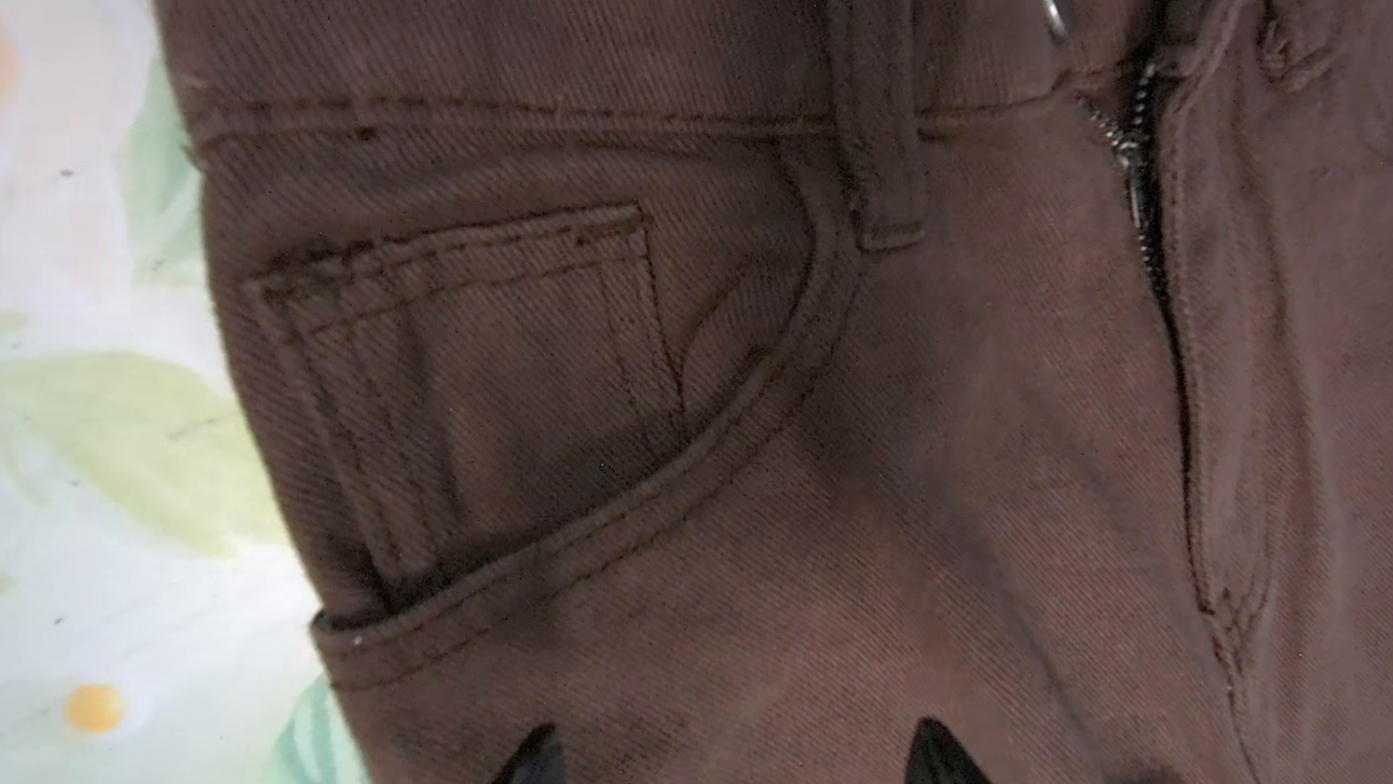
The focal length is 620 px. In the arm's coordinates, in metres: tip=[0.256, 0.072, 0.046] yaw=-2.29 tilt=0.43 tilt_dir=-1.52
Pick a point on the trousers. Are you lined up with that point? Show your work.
Trousers: at (927, 249)
Spot straight below the gripper: (692, 660)
Offset right in the picture ≈ 0.053 m
Offset up in the picture ≈ 0.069 m
Picture right, in the arm's axes = (cos(yaw), sin(yaw)) = (cos(-2.29), sin(-2.29)) = (-0.659, -0.752)
Picture up, in the arm's axes = (-sin(yaw), cos(yaw)) = (0.752, -0.659)
Move = offset right × picture right + offset up × picture up = 0.053 × (-0.659, -0.752) + 0.069 × (0.752, -0.659) = (0.017, -0.085) m
Goal = tip + move = (0.256, 0.072) + (0.017, -0.085) = (0.273, -0.013) m
Distance to move = √(0.017² + (-0.085)²) = 0.087 m
Lined up (within 0.02 m)? 0.087 ≥ 0.02, so no
